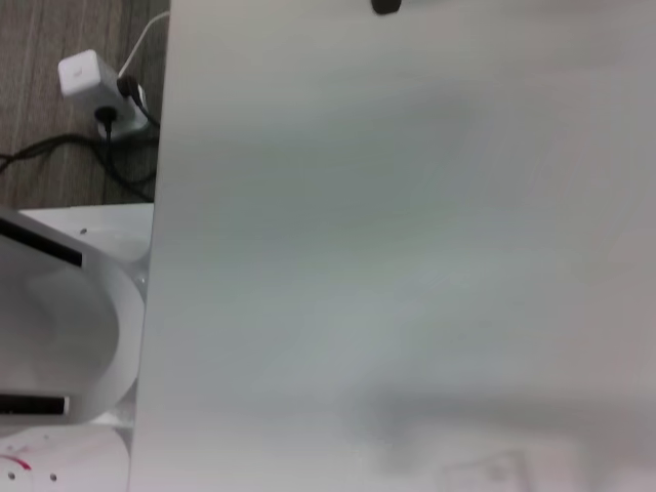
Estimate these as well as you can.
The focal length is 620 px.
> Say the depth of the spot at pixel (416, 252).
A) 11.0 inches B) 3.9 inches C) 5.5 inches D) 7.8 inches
A
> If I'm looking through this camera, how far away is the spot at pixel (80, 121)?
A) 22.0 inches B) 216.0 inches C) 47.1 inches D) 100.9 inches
C
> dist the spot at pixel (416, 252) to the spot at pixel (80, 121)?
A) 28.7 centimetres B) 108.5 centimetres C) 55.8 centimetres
B
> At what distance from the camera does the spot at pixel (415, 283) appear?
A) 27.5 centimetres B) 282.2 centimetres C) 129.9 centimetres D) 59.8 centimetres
A
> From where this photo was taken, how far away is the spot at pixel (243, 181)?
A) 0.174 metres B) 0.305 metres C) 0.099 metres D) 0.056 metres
B
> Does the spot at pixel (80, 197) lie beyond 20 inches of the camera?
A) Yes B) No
A
